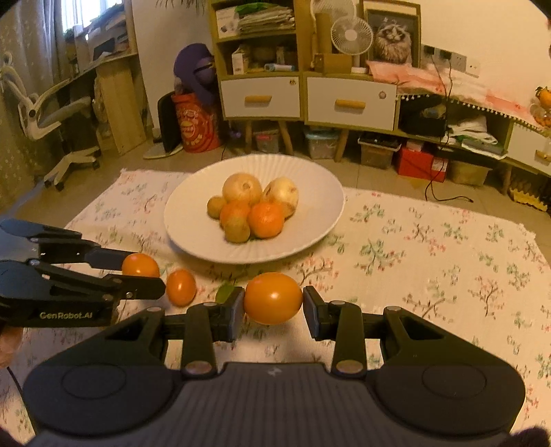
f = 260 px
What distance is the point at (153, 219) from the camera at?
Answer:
roughly 13.2 in
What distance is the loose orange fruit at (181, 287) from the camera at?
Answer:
roughly 8.8 in
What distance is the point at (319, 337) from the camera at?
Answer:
roughly 3.8 in
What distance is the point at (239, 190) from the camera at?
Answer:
roughly 11.9 in
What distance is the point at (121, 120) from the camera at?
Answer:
roughly 55.8 in
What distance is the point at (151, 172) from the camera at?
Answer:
roughly 18.1 in
